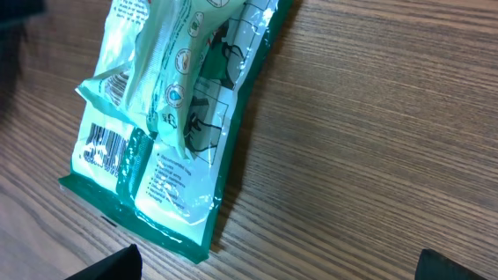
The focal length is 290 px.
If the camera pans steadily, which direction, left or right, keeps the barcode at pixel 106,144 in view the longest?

left

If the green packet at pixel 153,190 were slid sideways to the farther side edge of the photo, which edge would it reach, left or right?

right

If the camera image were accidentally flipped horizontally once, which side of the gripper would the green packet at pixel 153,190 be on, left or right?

right

